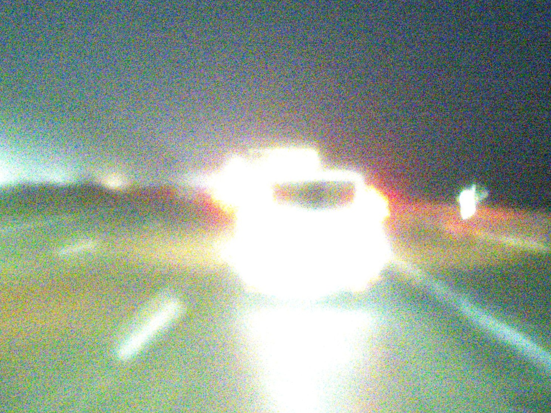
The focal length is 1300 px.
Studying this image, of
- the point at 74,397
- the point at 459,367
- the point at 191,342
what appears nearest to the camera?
the point at 74,397

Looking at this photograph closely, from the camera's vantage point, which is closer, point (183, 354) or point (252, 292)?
point (183, 354)

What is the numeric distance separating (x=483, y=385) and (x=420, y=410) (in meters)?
1.31

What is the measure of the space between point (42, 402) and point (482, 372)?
12.4 feet

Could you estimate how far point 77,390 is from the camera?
9.84 meters

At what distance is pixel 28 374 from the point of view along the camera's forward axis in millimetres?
10853

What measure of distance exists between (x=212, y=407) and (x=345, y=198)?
6902mm

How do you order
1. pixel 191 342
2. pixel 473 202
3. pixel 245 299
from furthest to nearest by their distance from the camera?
pixel 473 202, pixel 245 299, pixel 191 342

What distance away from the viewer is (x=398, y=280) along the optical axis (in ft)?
51.6

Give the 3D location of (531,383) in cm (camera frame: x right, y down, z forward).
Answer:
(210, 144, 1062)

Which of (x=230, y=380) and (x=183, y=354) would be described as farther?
(x=183, y=354)

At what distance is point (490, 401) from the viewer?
954 centimetres

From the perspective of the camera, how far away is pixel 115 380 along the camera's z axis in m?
10.5

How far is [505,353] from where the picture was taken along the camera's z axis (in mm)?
12549

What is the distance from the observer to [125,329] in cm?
1412

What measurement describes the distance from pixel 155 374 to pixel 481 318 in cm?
651

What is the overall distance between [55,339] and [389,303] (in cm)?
445

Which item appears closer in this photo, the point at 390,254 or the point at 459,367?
the point at 459,367

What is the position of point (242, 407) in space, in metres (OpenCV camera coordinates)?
(-0.24, 1.42, 9.24)

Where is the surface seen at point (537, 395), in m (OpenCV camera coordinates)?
(2.01, 1.43, 9.94)

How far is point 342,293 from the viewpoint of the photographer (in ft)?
52.1

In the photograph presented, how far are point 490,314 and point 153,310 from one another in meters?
4.21

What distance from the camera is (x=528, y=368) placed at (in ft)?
37.0
